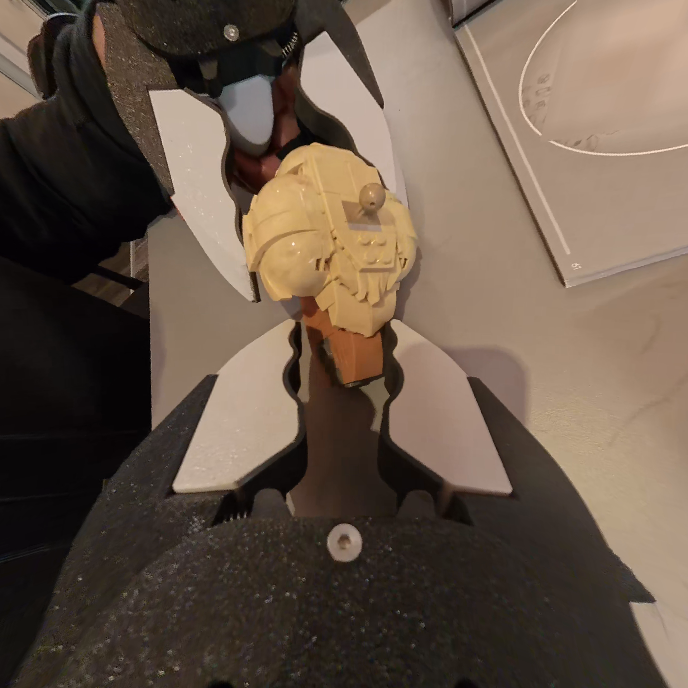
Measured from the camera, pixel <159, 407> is 234 mm away.
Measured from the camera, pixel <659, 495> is 97 mm away.
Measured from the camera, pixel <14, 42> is 2147 mm away.
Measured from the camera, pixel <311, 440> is 163 mm away.
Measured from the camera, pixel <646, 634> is 91 mm away.
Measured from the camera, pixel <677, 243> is 108 mm away.
